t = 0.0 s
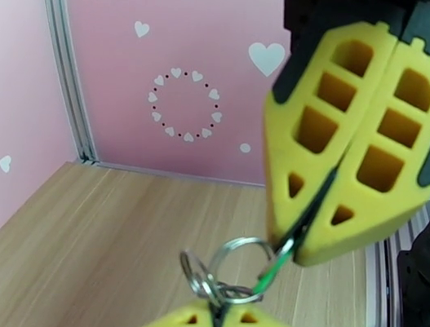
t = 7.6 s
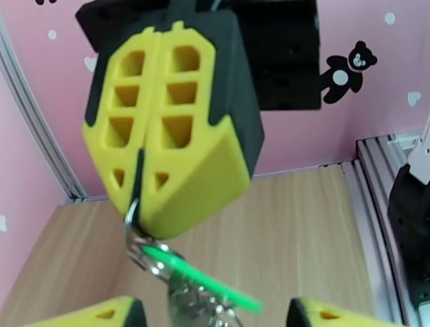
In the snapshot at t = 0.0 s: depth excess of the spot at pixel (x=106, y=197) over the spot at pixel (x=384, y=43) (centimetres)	60.3
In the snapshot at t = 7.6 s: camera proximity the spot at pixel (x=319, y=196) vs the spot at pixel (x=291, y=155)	spot at pixel (x=319, y=196)
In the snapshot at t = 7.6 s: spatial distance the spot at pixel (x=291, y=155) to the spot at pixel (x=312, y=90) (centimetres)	62.3
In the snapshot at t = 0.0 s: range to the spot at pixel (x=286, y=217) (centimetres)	7.8
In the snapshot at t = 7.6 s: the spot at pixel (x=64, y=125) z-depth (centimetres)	78.2
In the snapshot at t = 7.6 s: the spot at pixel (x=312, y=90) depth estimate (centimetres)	14.1
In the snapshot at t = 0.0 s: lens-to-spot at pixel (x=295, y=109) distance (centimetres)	8.3
